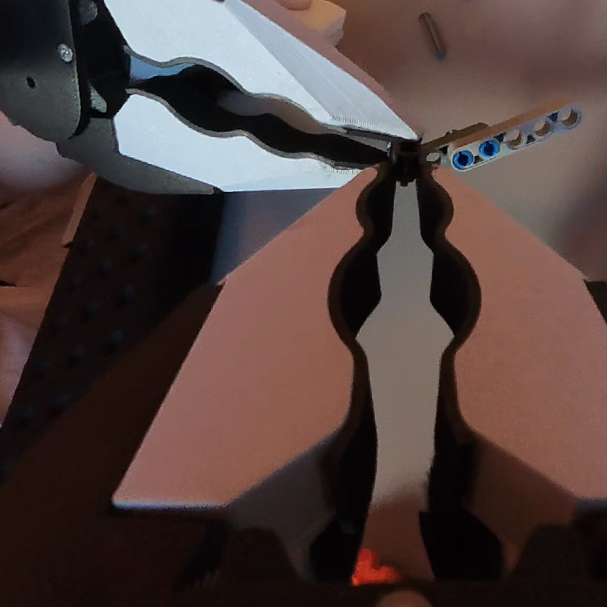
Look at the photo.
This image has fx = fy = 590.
From where this photo was taken, how far away is the point at x=5, y=217 (mm)? Just the number.

2812

In this picture, how far from the camera is the grey beam near x=509, y=138 (mm)? Just the number.

156

I want to know how far the point at x=580, y=476 is from the camera. Measure in mm. Just the number.

65

